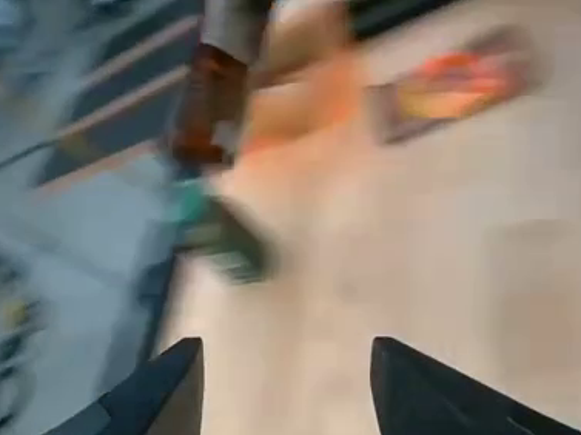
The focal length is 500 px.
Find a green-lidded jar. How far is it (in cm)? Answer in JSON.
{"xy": [219, 236], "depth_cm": 41.8}
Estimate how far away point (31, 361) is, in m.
2.26
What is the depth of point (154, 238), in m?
2.17
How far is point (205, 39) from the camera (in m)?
0.23
